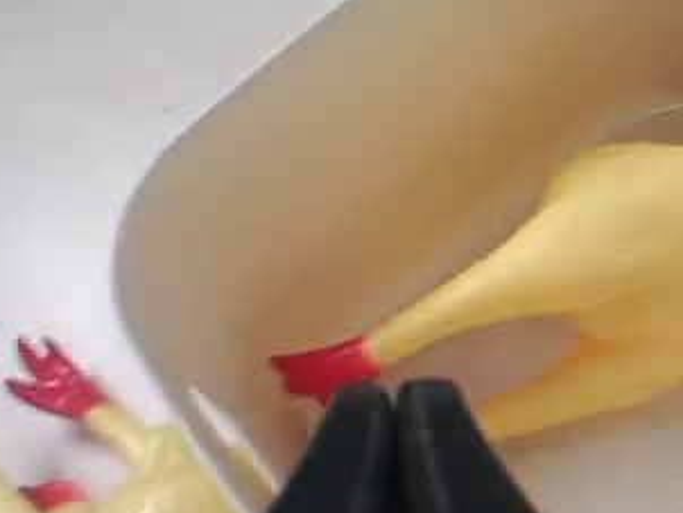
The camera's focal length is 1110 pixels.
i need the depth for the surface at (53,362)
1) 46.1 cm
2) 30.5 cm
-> 1
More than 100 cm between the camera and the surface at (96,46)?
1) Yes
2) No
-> 2
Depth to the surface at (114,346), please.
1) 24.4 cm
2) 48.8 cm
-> 2
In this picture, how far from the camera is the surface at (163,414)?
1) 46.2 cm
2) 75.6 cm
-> 1
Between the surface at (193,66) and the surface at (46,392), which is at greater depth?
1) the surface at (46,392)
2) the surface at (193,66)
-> 2
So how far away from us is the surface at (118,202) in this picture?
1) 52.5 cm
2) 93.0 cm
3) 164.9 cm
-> 1
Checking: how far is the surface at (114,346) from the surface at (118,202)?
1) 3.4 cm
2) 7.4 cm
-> 2
